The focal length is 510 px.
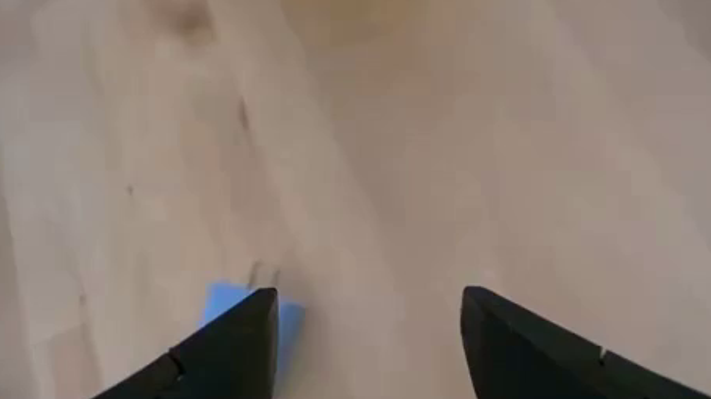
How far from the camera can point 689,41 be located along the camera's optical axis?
276 millimetres

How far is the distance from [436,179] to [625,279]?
4.12 inches

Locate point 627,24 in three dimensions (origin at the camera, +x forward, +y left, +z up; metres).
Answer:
(0.286, -0.147, 0.095)

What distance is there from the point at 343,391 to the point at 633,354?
139 millimetres

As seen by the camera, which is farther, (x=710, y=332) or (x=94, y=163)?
(x=94, y=163)

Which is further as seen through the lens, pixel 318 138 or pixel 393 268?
pixel 318 138

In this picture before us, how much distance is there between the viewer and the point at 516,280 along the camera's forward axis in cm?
25.8

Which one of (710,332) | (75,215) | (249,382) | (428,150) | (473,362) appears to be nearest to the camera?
(249,382)

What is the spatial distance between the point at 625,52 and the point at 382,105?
132mm

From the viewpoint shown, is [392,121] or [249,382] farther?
[392,121]

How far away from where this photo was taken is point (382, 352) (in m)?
0.261

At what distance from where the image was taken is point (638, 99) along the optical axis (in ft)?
0.894

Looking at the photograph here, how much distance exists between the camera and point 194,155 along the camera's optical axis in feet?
1.064

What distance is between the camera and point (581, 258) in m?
0.254

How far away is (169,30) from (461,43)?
8.07 inches

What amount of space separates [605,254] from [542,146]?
0.064m

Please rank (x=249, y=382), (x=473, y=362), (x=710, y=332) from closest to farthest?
(x=249, y=382) < (x=473, y=362) < (x=710, y=332)

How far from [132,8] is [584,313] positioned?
365mm

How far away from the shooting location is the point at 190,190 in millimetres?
317

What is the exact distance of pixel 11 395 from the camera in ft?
0.991

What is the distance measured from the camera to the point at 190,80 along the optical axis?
34.4cm

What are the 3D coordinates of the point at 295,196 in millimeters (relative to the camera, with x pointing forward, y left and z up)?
(300, 36, 2)

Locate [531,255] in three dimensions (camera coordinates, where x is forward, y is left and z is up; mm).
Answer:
(260, -89, -29)
